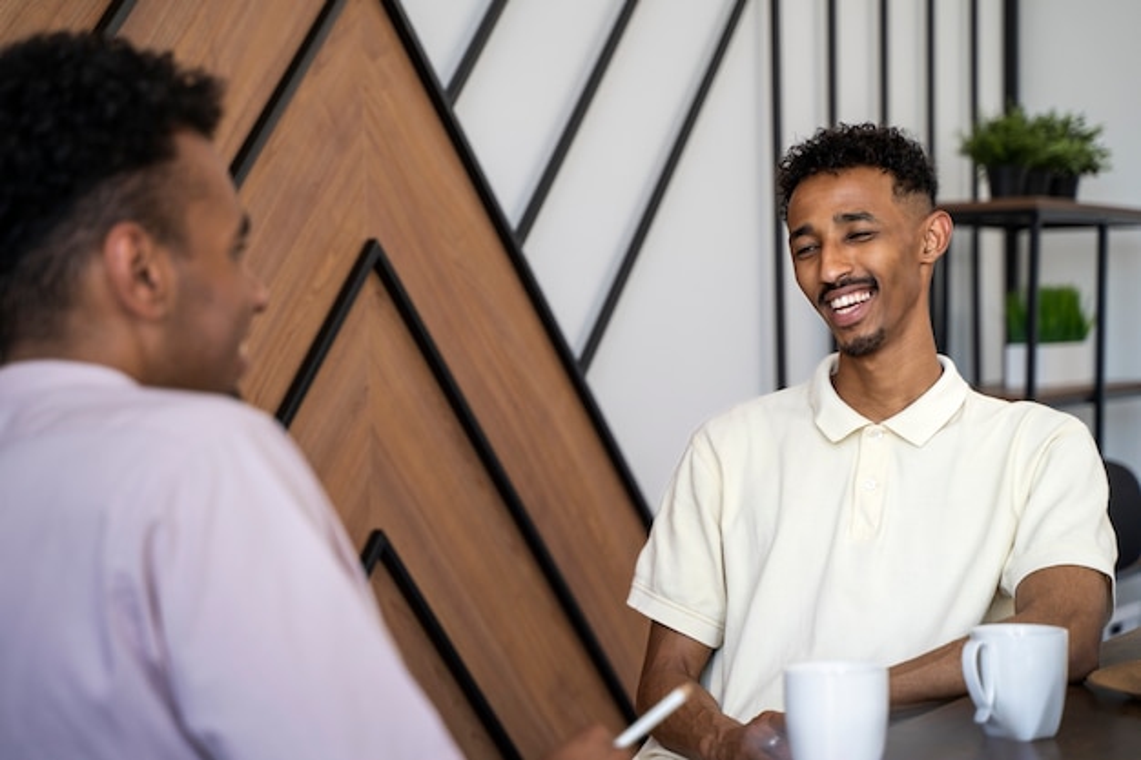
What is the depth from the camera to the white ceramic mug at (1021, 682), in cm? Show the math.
Edges: (1015, 623), (1015, 740)
Real span across the line of sight ≈ 8.4 cm
Span in pixels = 740 - 623 = 117 px
Focal length ≈ 1560 px
Distance = focal length * real span / span in pixels = 1560 * 8.4 / 117 = 112.0 cm
